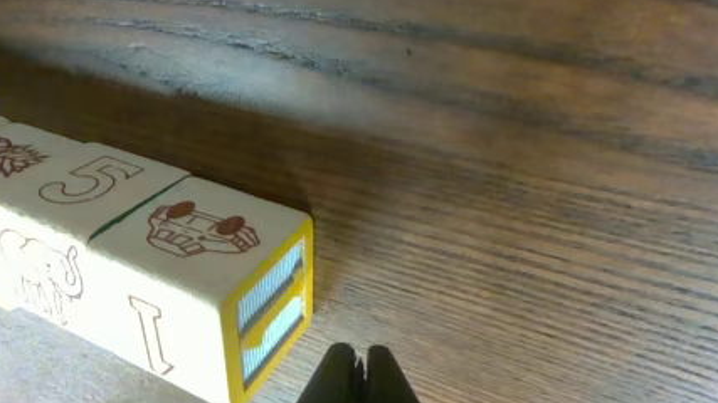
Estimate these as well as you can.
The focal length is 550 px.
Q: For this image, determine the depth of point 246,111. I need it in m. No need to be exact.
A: Roughly 0.11 metres.
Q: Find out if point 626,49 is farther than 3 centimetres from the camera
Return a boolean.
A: True
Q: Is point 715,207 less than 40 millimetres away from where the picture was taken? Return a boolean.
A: False
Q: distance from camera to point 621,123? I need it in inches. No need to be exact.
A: Close to 3 inches.
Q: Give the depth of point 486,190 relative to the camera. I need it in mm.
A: It's 92 millimetres away.
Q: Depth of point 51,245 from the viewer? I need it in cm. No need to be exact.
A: 10 centimetres, roughly.
